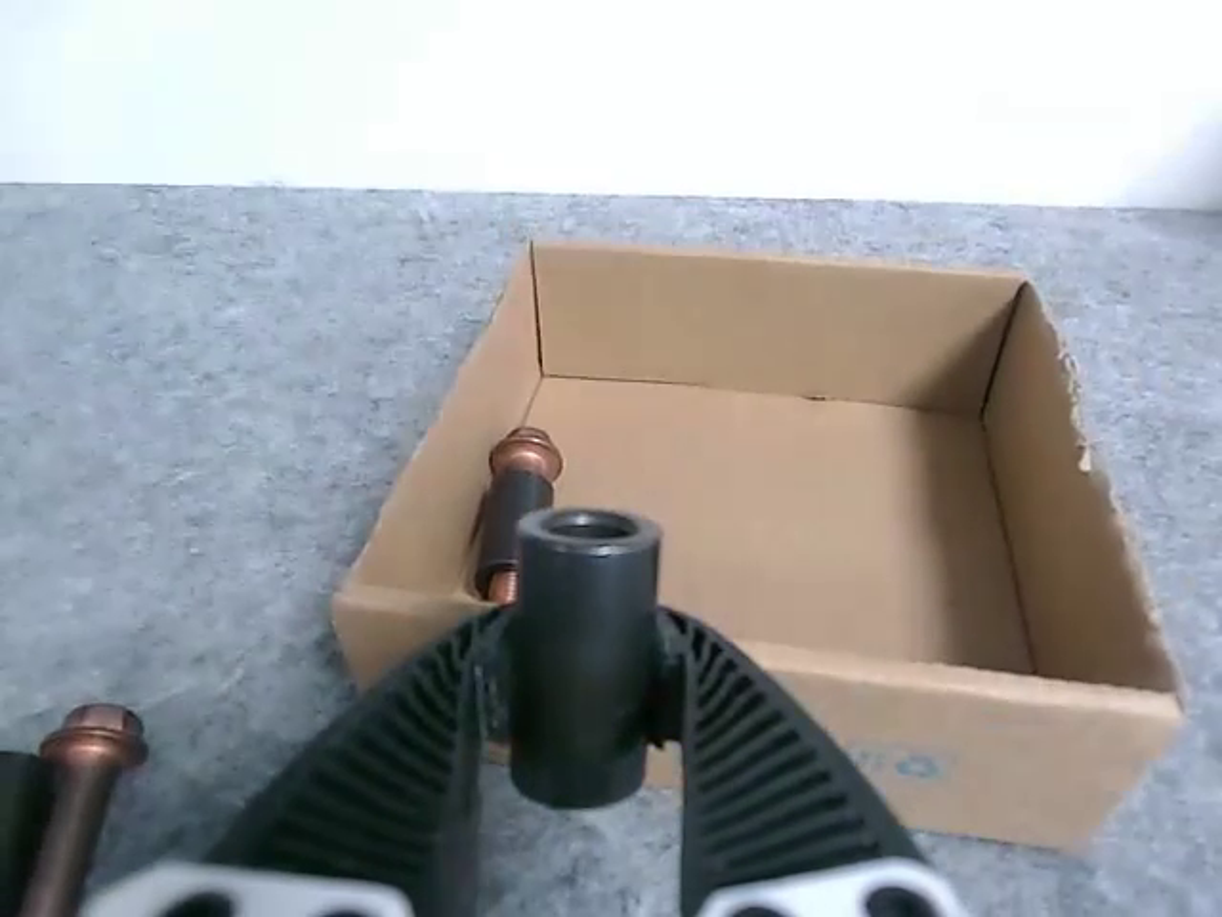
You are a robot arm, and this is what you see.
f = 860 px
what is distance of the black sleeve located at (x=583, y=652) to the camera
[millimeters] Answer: 112 mm, roughly.
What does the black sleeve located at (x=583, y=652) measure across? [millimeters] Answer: It's about 21 mm across.
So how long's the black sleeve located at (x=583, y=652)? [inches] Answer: Roughly 1.6 in at its longest.
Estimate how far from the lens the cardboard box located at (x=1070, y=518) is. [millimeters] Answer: Somewhere near 200 mm.
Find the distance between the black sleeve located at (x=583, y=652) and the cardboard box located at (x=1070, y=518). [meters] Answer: It comes to 0.139 m.
